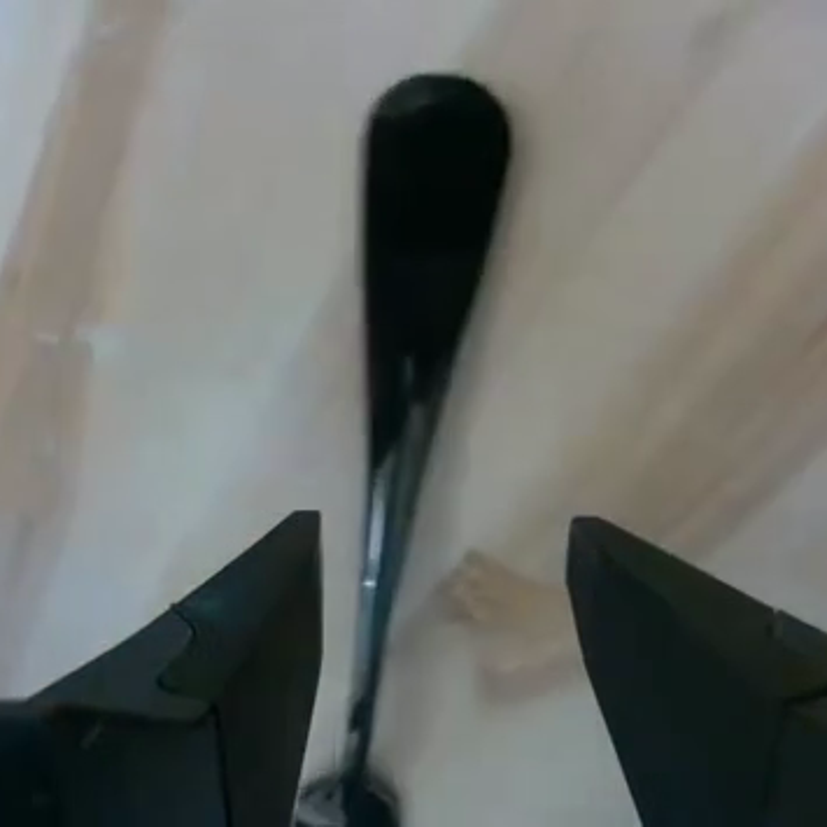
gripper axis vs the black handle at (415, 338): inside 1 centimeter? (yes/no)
no
